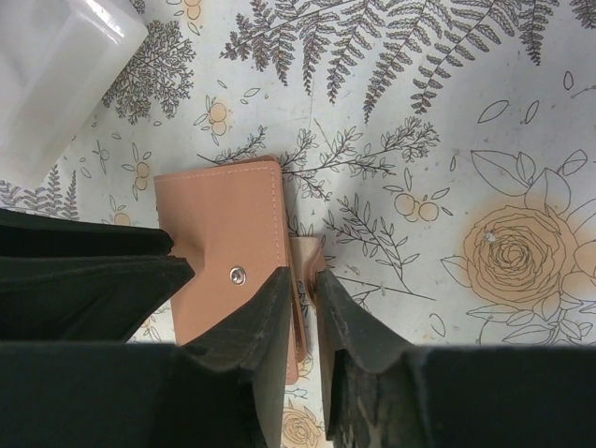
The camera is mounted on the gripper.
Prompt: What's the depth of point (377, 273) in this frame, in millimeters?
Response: 183 mm

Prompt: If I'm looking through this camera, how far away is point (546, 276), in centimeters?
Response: 15.5 cm

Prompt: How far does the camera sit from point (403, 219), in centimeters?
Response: 17.5 cm

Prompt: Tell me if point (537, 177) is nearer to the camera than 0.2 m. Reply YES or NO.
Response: YES

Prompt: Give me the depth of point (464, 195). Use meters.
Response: 0.164 m

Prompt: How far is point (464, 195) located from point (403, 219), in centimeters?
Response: 2.7 cm

